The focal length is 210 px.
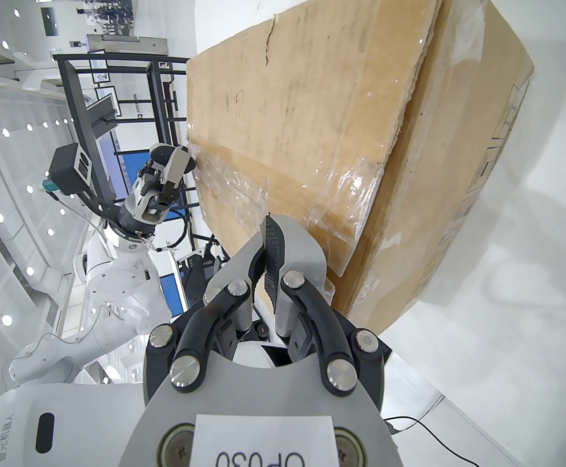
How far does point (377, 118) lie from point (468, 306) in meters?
0.23

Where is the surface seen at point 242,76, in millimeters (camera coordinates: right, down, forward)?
(-22, -111, 150)

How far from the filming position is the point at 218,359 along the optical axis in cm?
6.3

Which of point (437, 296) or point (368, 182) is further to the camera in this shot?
point (437, 296)

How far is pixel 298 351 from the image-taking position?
0.08 m

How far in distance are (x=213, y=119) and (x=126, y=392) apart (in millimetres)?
530

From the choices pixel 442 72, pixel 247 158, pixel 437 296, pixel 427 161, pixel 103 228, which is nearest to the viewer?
pixel 442 72

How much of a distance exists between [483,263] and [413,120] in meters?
0.19

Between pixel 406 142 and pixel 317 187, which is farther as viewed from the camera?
pixel 317 187

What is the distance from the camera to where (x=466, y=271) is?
19.2cm

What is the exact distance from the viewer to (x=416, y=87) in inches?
2.62

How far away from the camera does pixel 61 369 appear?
45.3cm

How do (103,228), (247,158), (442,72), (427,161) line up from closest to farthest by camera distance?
(442,72) → (427,161) → (247,158) → (103,228)

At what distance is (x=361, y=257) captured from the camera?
0.10 meters

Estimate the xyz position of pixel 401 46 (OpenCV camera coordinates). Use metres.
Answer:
(0.042, -0.059, 0.063)

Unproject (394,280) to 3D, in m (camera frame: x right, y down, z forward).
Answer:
(0.081, 0.035, 0.138)

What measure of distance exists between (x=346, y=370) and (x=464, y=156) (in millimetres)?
130

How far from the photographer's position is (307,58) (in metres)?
0.10

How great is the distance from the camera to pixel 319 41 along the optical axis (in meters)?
0.09

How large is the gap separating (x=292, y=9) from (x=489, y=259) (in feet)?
0.79

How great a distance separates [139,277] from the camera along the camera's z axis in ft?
1.26

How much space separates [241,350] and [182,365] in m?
0.58

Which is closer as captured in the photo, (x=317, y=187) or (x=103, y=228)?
(x=317, y=187)
